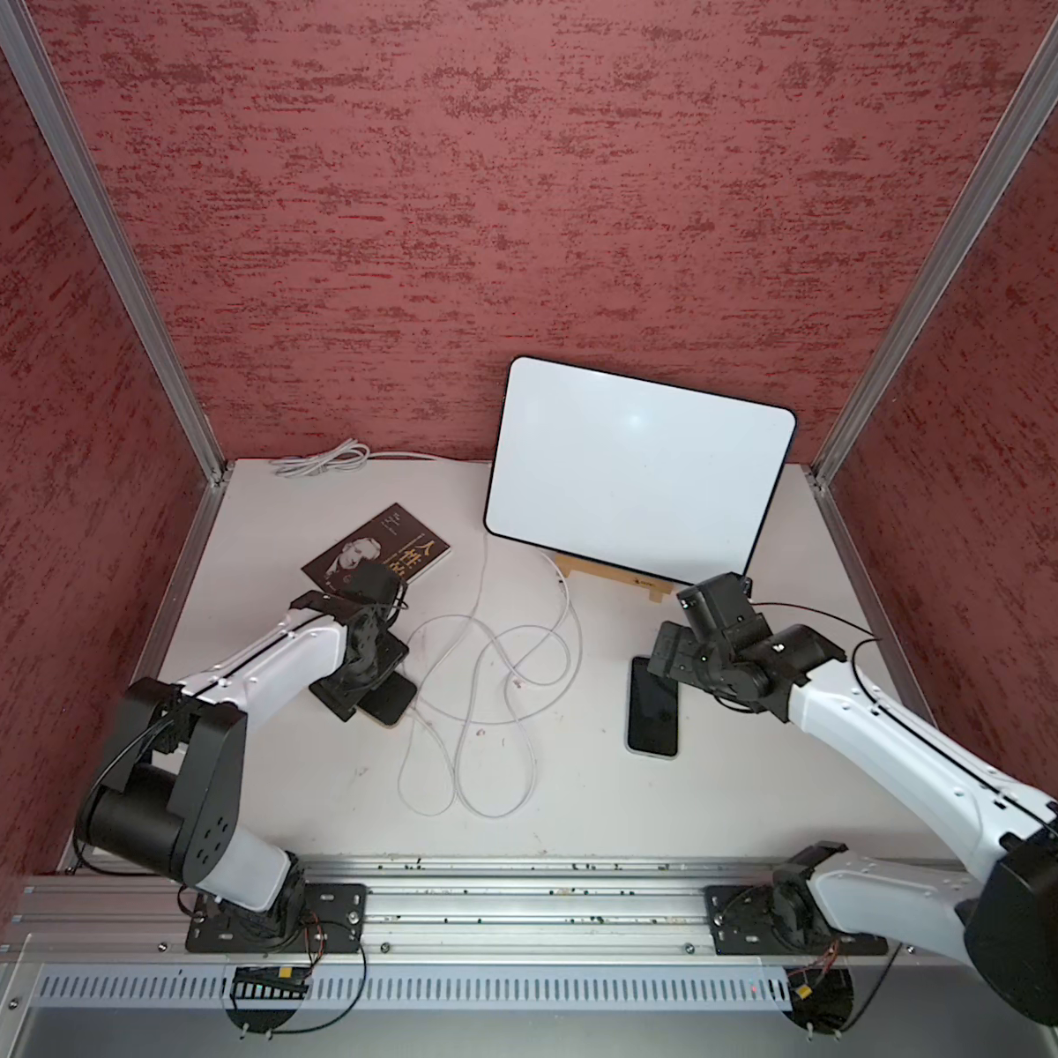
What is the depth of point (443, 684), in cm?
93.8
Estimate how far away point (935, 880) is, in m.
0.530
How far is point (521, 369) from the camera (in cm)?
95.4
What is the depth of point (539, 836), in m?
0.816
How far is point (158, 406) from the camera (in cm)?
107.7
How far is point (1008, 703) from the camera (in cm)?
83.0
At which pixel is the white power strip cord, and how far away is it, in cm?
(350, 450), 121.1 cm
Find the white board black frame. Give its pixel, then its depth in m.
(666, 480), 0.917 m
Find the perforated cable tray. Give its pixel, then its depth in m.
(179, 988), 0.709 m
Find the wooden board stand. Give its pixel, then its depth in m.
(659, 590), 1.017 m
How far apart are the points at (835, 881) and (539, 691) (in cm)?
42.5
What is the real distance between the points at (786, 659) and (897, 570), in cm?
63.2
